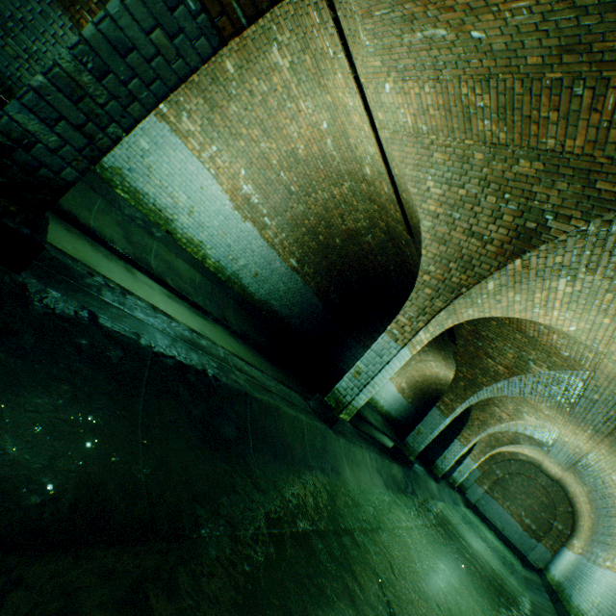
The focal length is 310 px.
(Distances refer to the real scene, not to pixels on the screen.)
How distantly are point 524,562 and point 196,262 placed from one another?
2273 cm

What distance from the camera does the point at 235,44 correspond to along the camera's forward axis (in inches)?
217

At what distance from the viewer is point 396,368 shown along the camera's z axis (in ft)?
17.9

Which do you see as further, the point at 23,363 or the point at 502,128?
the point at 502,128

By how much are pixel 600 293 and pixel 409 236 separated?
3.87 meters

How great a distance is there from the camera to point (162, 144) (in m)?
6.16

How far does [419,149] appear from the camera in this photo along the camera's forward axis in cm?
507

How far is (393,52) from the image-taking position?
13.0ft

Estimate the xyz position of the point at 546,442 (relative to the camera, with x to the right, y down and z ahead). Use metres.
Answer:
(9.87, 5.56, 12.76)

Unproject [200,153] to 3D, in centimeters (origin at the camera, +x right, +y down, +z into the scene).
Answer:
(-230, -331, 659)

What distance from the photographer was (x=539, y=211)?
3996 mm

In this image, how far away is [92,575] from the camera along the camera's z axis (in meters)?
1.38

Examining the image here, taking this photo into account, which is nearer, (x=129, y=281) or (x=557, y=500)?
(x=129, y=281)

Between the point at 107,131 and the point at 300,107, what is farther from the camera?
the point at 300,107

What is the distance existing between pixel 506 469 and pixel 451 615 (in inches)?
752

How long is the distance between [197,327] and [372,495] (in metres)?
4.19

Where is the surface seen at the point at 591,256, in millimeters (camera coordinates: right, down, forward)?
(3696, -671, 4016)

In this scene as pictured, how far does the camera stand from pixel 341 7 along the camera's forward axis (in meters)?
4.11

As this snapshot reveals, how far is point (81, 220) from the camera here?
4957 mm

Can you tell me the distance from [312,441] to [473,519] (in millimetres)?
17213

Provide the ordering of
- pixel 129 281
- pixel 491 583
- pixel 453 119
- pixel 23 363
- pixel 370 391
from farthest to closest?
pixel 491 583 → pixel 370 391 → pixel 129 281 → pixel 453 119 → pixel 23 363

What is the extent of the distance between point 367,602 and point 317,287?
27.4ft

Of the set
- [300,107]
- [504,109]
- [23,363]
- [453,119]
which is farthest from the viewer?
[300,107]
